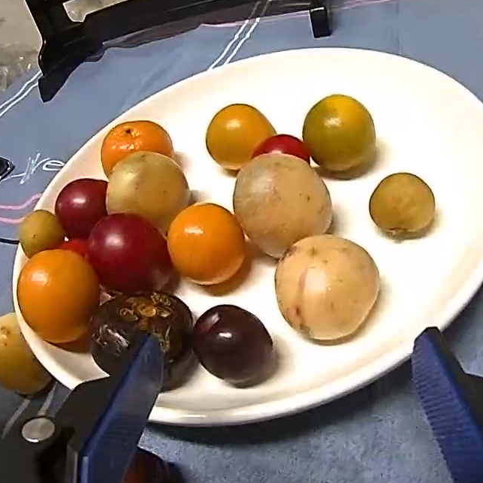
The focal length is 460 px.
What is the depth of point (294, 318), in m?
0.161
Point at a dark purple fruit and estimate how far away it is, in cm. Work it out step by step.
Location: (230, 343)
Opposite edges: (195, 324), (272, 364)
Size in the image = √((272 − 195)² + (364 − 324)²) = 87 px
True size ≈ 3.1 cm
Depth = focal length × true size / size in the image = 460 × 3.1 / 87 = 16.4 cm
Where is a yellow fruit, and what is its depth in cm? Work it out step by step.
Location: (339, 129)
Opposite edges: (320, 101), (359, 167)
Size in the image = √((359 − 320)² + (167 − 101)²) = 77 px
True size ≈ 3.9 cm
Depth = focal length × true size / size in the image = 460 × 3.9 / 77 = 23.3 cm
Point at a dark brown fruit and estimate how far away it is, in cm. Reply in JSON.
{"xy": [155, 312], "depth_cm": 16.9}
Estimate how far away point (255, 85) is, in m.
0.308
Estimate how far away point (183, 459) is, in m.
0.153
